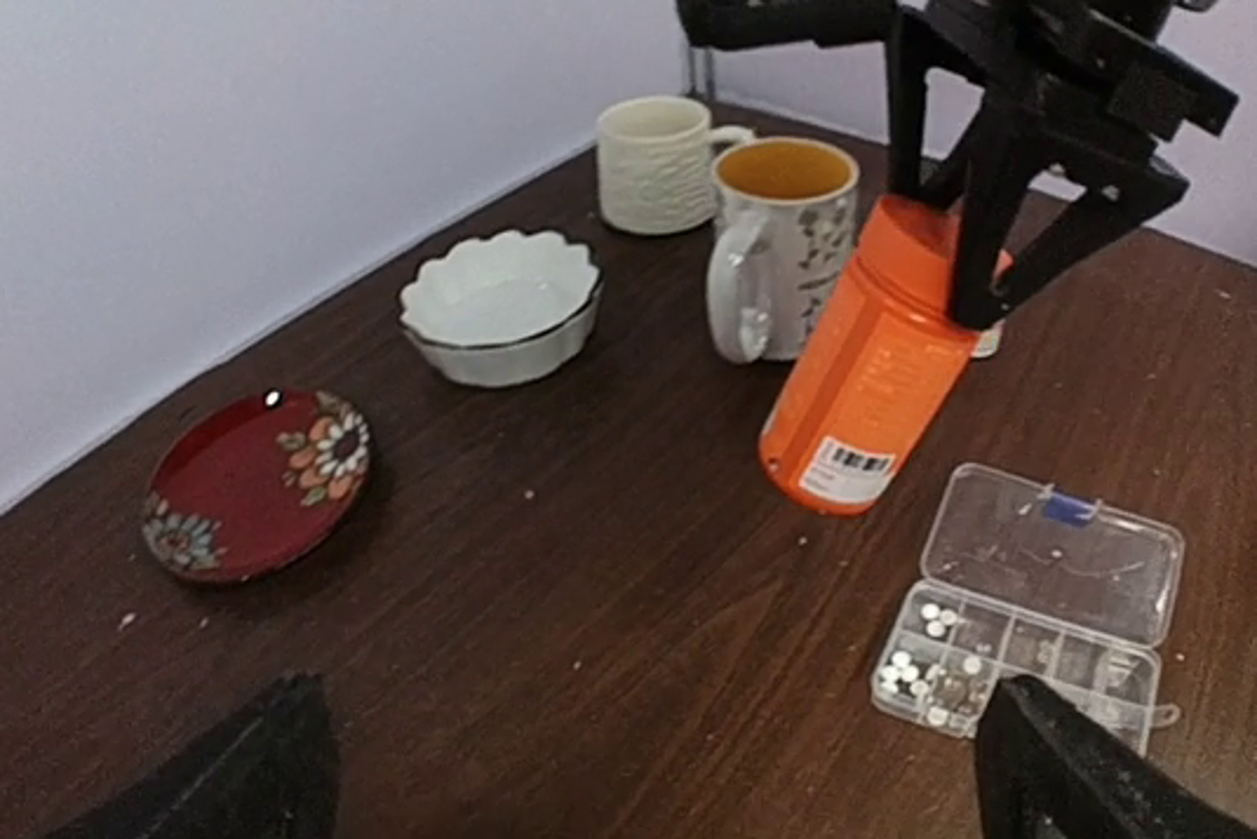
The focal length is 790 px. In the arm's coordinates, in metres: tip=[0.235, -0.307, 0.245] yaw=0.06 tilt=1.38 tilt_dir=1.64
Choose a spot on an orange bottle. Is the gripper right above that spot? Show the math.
Orange bottle: at (877, 370)
Spot straight below the gripper: below the image
Gap right in the image ~ 0.067 m
Gap up in the image ~ 0.151 m
Image right, in the arm's axes = (cos(yaw), sin(yaw)) = (cos(0.06), sin(0.06)) = (0.998, 0.060)
Image up, in the arm's axes = (-sin(yaw), cos(yaw)) = (-0.060, 0.998)
Move = gap right * image right + gap up * image up = 0.067 * (0.998, 0.060) + 0.151 * (-0.060, 0.998) = (0.058, 0.155) m
New position = tip + move = (0.235, -0.307) + (0.058, 0.155) = (0.293, -0.152) m
Distance to move = sqrt(0.058**2 + 0.155**2) = 0.165 m
Lined up (within 0.02 m)? 0.165 >= 0.02, so no
